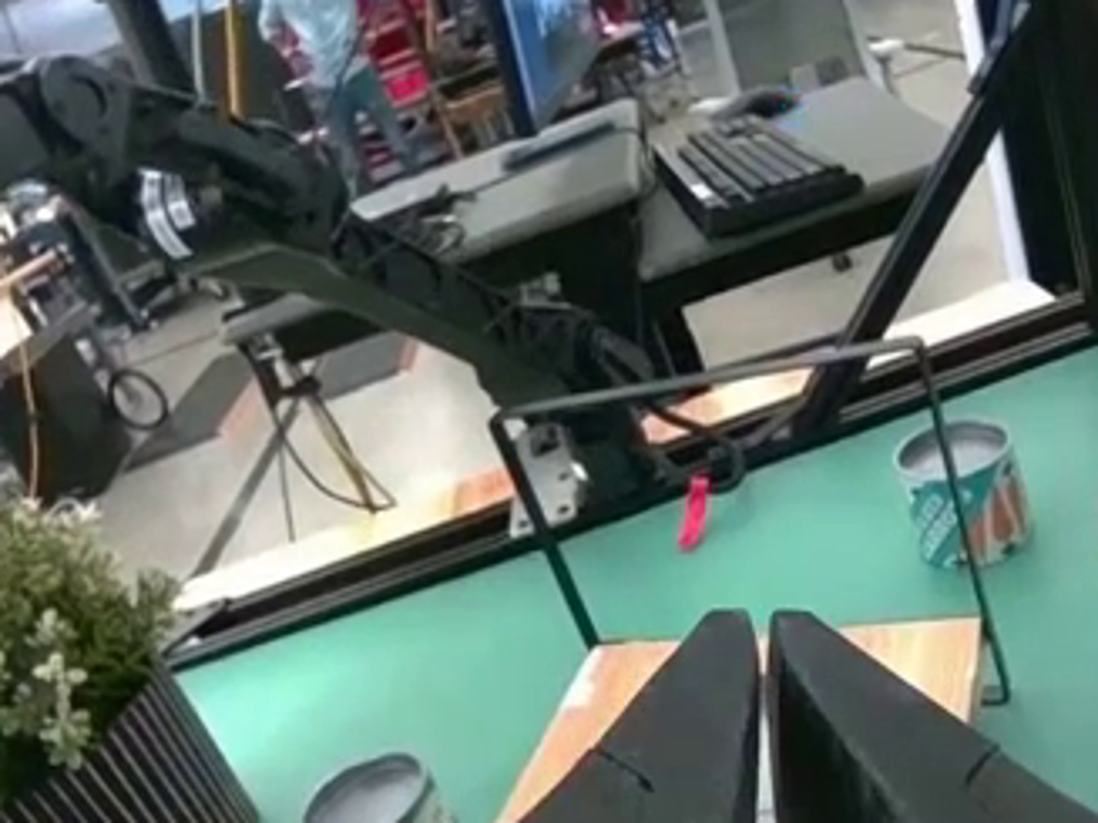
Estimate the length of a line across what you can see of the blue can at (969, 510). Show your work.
True size ~ 7.6 cm
Opposite edges: (947, 426), (984, 562)
Apparent size = sqrt((984 - 947)**2 + (562 - 426)**2) = 141 px
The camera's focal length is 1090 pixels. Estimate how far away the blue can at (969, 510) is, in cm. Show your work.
Distance from the camera = focal length * true size / apparent size = 1090 * 7.6 / 141 = 58.8 cm
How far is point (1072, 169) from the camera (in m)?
0.690
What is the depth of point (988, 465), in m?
0.558
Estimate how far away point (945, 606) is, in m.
0.558
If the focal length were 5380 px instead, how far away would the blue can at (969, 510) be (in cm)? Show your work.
Distance from the camera = focal length * true size / apparent size = 5380 * 7.6 / 141 = 290.0 cm
